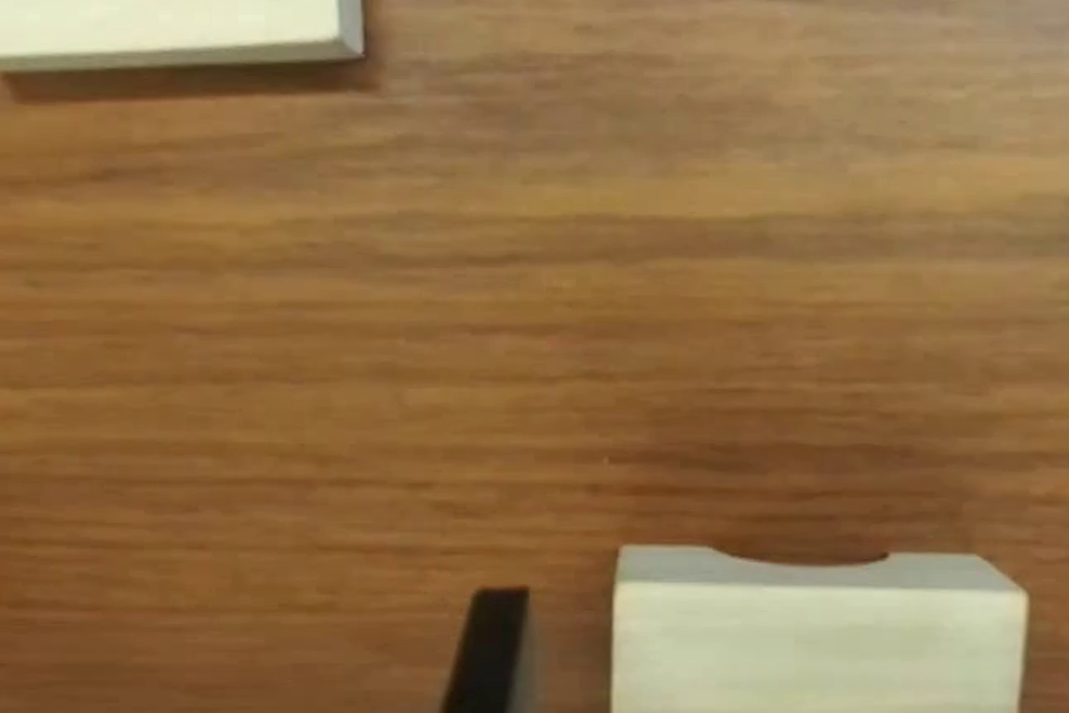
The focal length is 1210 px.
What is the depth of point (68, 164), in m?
0.202
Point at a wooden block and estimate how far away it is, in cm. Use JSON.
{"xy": [819, 680], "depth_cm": 17.5}
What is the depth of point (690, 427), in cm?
20.8
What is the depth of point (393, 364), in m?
0.207
